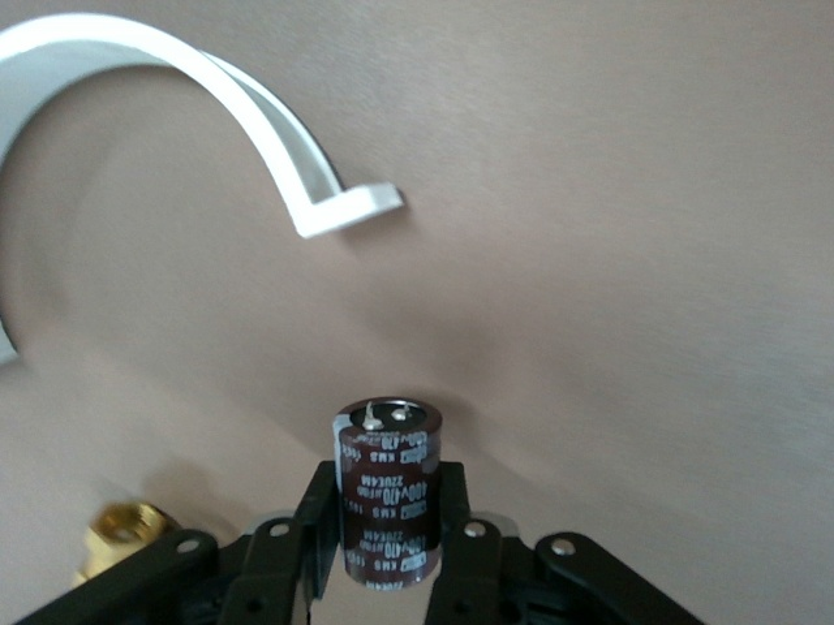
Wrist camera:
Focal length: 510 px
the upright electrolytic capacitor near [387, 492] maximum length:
5 cm
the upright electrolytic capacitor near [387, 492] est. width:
3 cm
